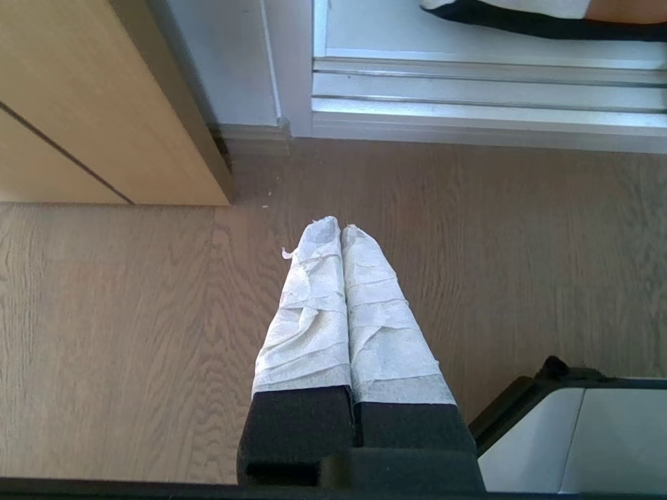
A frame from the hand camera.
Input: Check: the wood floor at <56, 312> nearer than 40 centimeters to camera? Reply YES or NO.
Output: NO
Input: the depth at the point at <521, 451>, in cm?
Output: 43.8 centimeters
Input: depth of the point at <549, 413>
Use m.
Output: 0.441 meters
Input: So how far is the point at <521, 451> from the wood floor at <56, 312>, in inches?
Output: 26.0 inches
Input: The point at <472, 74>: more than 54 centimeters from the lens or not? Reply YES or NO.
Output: YES
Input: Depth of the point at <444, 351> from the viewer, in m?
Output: 0.704 meters
